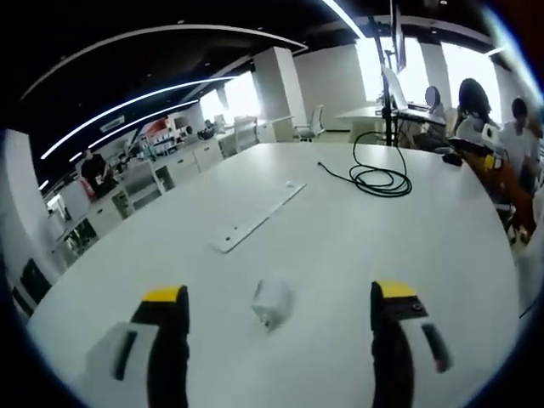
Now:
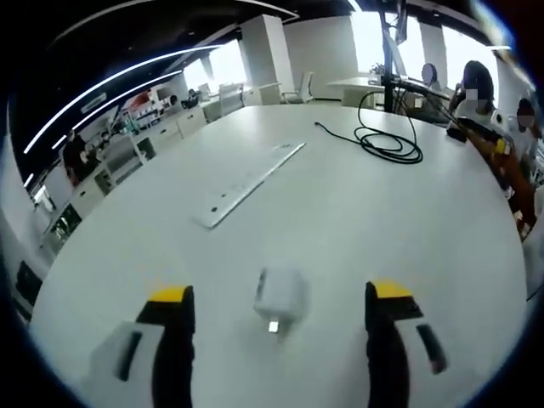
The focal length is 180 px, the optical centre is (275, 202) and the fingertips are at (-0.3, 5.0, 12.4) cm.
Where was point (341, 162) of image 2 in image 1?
[336, 200]
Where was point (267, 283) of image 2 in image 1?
[262, 288]
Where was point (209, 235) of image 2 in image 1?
[222, 259]
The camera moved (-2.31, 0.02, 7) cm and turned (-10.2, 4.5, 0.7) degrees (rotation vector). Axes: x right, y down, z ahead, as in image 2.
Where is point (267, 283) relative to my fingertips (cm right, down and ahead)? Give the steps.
In image 1: (262, 288)
Lens distortion: too large to triangulate
Depth by eye ≈ 13.7 cm
Right of the camera ≈ -0.7 cm
Down from the camera ≈ 6.6 cm
From the fingertips = (right, down, depth) - fingertips = (-0.7, 6.6, 13.7) - (-0.3, 5.0, 12.4) = (-0.4, 1.6, 1.3) cm
Would closing now pinch that exact spot? maybe
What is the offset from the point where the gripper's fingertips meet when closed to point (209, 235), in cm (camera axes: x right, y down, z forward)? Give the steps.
In image 1: (222, 259)
Lens distortion: small
With the camera's turn undone = (222, 259) rotated by (10.2, -4.5, -0.7) degrees = (209, 227)
Parallax in y = 227 - 235 = -8 px, too small to triangulate
Depth by eye ≈ 23.9 cm
Right of the camera ≈ -9.3 cm
Down from the camera ≈ 4.7 cm
From the fingertips = (right, down, depth) - fingertips = (-9.3, 4.7, 23.9) - (-0.3, 5.0, 12.4) = (-9.0, -0.3, 11.5) cm
Would closing now pinch that exact spot? no
